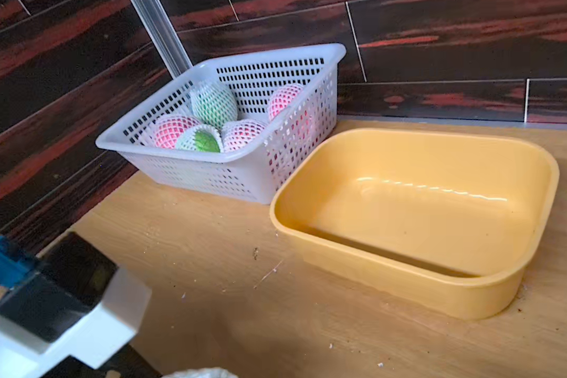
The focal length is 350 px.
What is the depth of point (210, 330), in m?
0.365
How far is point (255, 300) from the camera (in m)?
0.373
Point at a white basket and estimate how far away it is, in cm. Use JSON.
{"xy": [247, 173], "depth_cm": 41.6}
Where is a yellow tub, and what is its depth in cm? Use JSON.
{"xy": [418, 212], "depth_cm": 37.6}
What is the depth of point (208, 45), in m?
0.713
